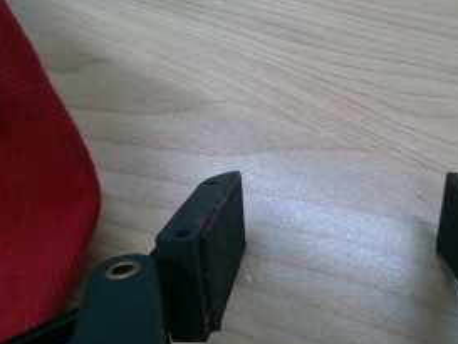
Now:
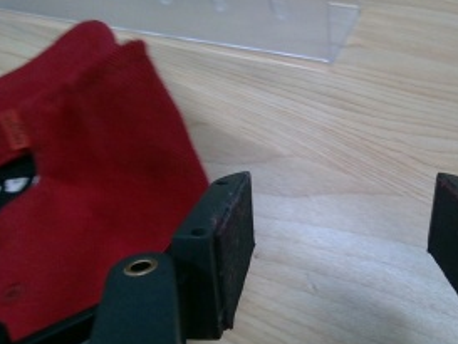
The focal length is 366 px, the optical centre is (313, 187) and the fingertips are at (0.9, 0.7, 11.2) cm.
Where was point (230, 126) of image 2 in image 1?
[141, 63]
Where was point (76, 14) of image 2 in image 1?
out of view
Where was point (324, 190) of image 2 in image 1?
[268, 146]
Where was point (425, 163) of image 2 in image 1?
[398, 109]
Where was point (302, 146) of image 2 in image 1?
[239, 89]
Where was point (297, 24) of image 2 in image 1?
out of view
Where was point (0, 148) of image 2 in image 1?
out of view
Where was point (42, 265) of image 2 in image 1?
out of view
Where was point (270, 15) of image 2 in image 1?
out of view
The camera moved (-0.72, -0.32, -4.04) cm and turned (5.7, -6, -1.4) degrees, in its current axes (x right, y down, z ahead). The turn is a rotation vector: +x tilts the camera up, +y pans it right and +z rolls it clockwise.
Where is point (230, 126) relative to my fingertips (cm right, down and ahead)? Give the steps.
Same point in image 1: (141, 63)
Lens distortion: small
Without the rotation = (141, 63) rotated by (-5.7, 6, 1.4) degrees = (192, 103)
Shift in x = 192 - 230 = -38 px
Pixels from centre = 192 - 313 = -121 px
Depth = (focal length · move right - pixels from centre · move ahead) / shift = (366 · (-0.72) - (-121) · (-4.04)) / (-38) = (-263.52 - 488.84) / (-38) = -752.36 / (-38) = 19.8 cm
Right of the camera = (x - centre x) · depth / focal length = (230 - 313) · 19.8 / 366 = -4.5 cm
Down from the camera = (y - centre y) · depth / focal length = (126 - 187) · 19.8 / 366 = -3.3 cm
From the fingertips = (right, down, depth) - fingertips = (-4.5, -3.3, 19.8) - (0.9, 0.7, 11.2) = (-5.4, -4.0, 8.6) cm
Between the fingers? no
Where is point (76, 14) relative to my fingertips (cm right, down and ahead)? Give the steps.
Same point in image 1: out of view, so can't triangulate
Depth by eye ≈ 26.1 cm
Right of the camera ≈ -17.1 cm
Down from the camera ≈ -12.5 cm
From the fingertips = (right, down, depth) - fingertips = (-17.1, -12.5, 26.1) - (0.9, 0.7, 11.2) = (-18.0, -13.2, 14.9) cm
Between the fingers? no
